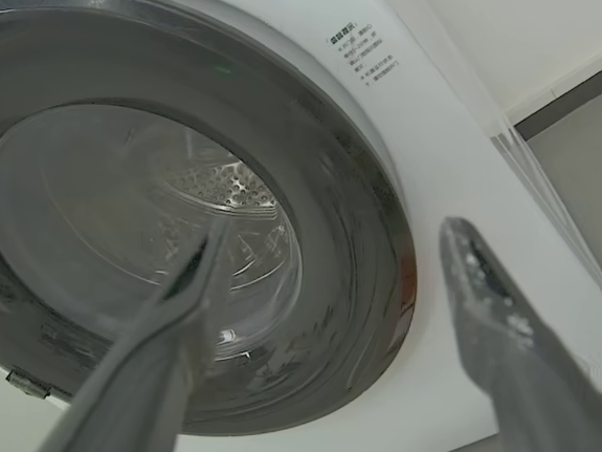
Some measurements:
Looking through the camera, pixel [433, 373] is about 0.572 metres away.
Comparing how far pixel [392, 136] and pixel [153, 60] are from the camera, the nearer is pixel [153, 60].
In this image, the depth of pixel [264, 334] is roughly 0.539 metres.
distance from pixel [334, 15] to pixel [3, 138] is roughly 0.296 metres
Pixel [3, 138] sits 0.441 metres from the camera.
